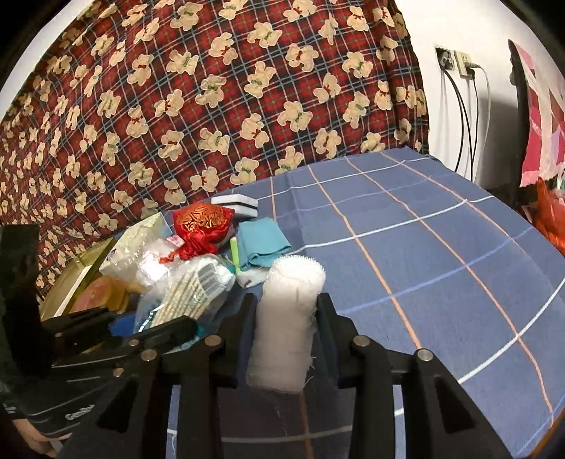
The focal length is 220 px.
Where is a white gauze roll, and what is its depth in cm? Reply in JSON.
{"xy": [288, 318], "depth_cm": 10.6}
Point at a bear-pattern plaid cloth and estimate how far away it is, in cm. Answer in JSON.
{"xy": [212, 88], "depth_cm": 34.7}
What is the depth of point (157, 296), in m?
0.139
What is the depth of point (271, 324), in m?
0.106
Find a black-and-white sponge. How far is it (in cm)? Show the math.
Position in the image: (235, 203)
Endpoints: (233, 193), (236, 222)
Apparent span = √((236 − 233)² + (222 − 193)²) = 29 px
True span ≈ 4.1 cm
Depth = focal length × true span / apparent span = 220 × 4.1 / 29 = 31.1 cm
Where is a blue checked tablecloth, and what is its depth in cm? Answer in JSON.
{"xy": [424, 254], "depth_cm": 18.7}
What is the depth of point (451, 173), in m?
0.294
